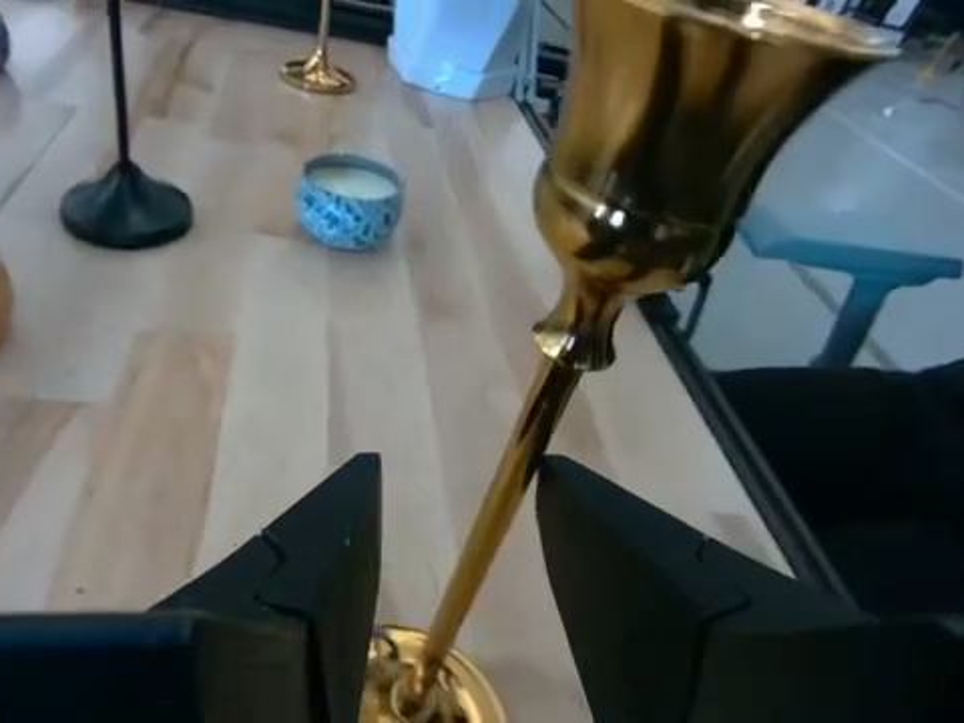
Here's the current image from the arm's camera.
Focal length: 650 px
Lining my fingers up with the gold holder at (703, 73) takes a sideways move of 17 millimetres right.
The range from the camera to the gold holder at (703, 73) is 58 millimetres.
